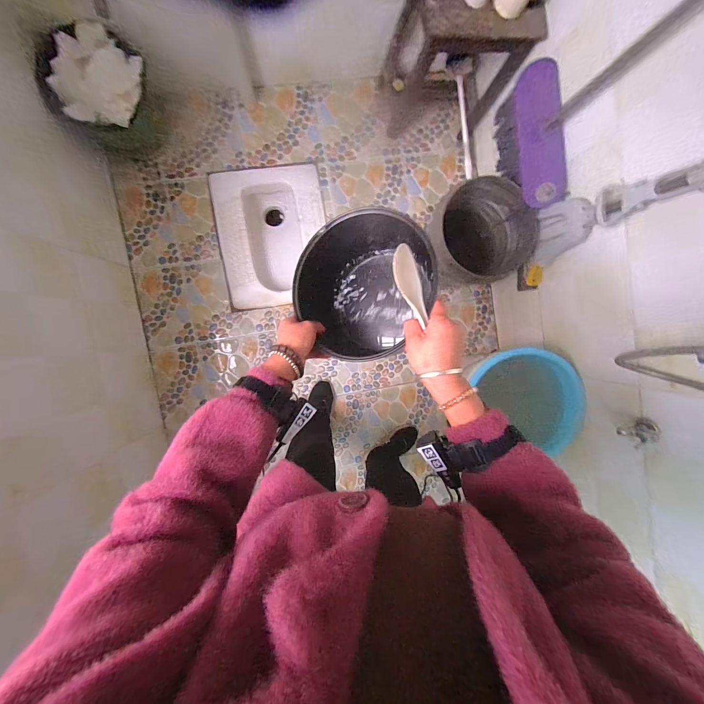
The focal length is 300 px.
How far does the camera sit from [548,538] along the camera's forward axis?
0.962ft

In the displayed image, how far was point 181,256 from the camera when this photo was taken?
117.5 centimetres

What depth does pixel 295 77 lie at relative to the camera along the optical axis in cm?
117.0

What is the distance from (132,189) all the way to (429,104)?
3.931 feet

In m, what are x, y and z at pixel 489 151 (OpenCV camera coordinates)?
(0.538, -0.784, 1.176)

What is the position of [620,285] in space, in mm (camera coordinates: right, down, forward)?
(671, -166, 751)

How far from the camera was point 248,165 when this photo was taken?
1.182m

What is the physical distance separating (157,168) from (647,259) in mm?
1574

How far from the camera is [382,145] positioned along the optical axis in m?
1.222

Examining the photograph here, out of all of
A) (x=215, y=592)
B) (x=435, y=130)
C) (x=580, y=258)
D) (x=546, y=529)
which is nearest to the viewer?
(x=215, y=592)

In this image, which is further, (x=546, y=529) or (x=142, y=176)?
(x=142, y=176)

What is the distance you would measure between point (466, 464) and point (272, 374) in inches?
10.39

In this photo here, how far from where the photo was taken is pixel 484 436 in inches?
13.20

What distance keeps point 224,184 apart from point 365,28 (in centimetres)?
75.6

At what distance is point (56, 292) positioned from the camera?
765 mm

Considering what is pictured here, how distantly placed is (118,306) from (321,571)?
3.907ft

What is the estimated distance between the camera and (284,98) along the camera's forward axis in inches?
46.48

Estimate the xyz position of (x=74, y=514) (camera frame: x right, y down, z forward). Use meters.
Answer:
(-0.751, 0.440, 0.812)

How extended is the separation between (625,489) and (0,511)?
1.500m

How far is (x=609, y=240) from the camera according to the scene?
2.478ft

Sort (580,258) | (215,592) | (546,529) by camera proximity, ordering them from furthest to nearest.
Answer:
(580,258) > (546,529) > (215,592)

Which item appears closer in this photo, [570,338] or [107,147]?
[570,338]

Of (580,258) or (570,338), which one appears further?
(570,338)
